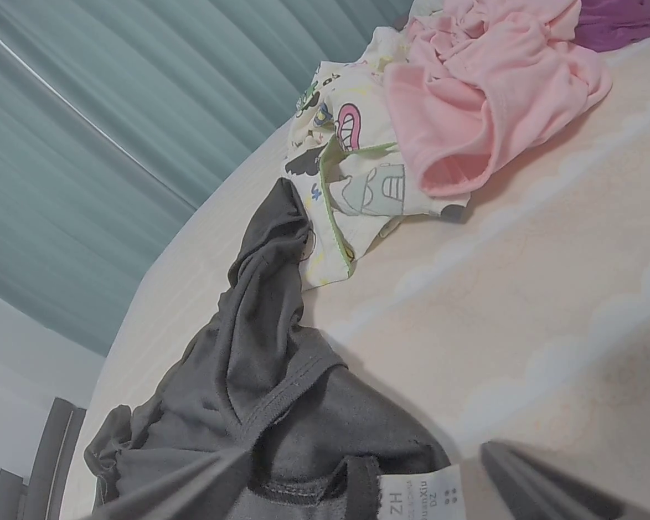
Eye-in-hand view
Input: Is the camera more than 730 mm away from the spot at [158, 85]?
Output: Yes
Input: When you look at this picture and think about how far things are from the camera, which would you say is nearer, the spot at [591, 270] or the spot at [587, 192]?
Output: The spot at [591, 270], it seems.
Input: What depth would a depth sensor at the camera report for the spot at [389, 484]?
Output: 78 mm, roughly.
